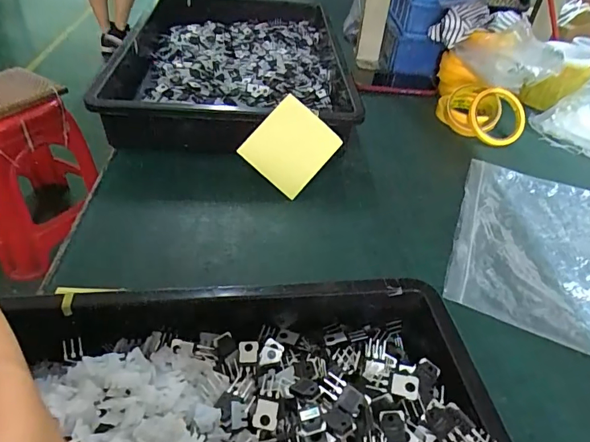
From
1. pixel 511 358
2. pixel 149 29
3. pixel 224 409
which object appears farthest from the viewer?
pixel 149 29

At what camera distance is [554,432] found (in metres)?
0.361

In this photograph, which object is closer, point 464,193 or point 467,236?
point 467,236

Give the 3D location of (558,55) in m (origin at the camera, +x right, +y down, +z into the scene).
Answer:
(0.434, -0.272, 0.729)

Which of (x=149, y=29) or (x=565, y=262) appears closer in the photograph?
(x=565, y=262)

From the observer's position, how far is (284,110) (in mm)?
582

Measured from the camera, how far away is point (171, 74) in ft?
2.425

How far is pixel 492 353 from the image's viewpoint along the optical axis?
0.401 m

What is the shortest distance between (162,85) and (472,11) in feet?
1.926

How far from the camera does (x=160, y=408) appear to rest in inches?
11.17

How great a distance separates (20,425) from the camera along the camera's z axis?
19.5 centimetres

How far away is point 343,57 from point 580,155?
55.2 centimetres

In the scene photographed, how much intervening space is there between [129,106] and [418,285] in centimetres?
43.4

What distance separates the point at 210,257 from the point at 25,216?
1029 mm

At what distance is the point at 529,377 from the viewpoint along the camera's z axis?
0.395m

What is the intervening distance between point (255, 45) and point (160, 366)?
0.750m

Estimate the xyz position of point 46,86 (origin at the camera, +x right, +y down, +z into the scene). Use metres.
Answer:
(-0.699, -0.377, 1.246)

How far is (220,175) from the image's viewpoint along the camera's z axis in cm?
58.5

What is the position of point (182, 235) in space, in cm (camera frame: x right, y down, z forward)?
(-12.7, 1.6, 50.2)

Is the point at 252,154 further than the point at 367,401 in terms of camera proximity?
Yes

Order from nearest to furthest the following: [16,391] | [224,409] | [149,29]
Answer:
[16,391] < [224,409] < [149,29]

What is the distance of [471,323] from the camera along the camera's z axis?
0.421 meters

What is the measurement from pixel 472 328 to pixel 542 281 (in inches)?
5.42
